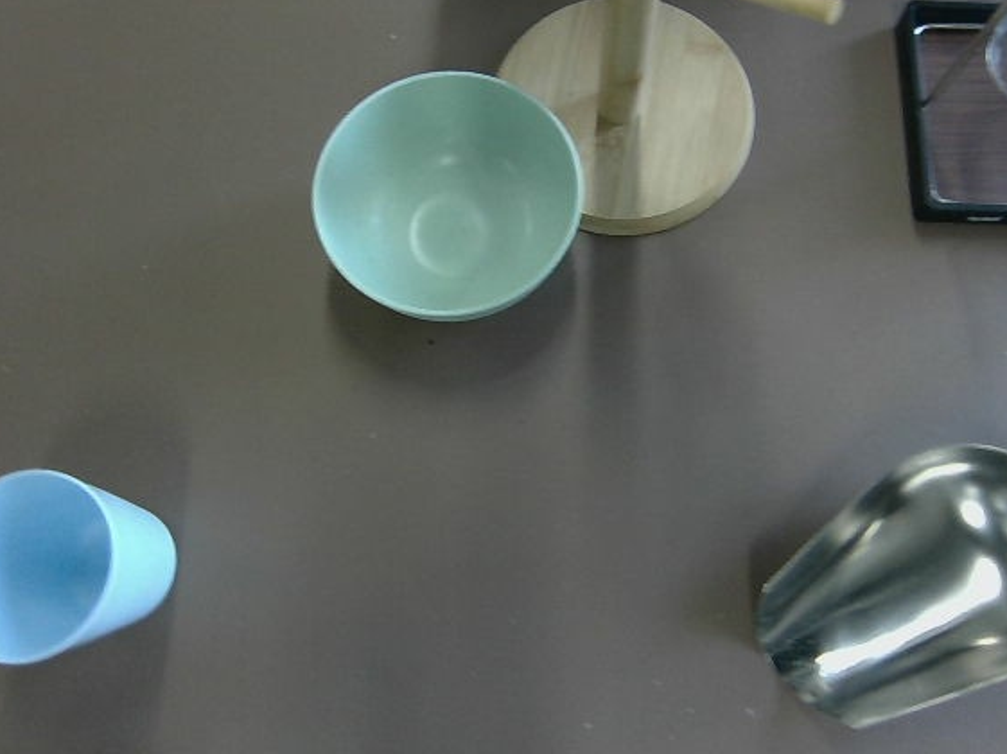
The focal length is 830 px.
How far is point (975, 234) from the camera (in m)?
0.452
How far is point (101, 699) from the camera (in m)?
0.401
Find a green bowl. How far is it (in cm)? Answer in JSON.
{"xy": [449, 178], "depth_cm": 46.3}
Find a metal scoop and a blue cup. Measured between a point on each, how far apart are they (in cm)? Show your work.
Metal scoop: at (941, 584), depth ≈ 37.3 cm
Blue cup: at (51, 564), depth ≈ 40.8 cm
Gap across the image ≈ 42.0 cm
Depth gap = 40.8 − 37.3 = 3.5 cm
Total distance = √(gap across the image² + depth gap²) = √(42.0² + 3.5²) = 42.1 cm
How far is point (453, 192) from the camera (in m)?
0.463
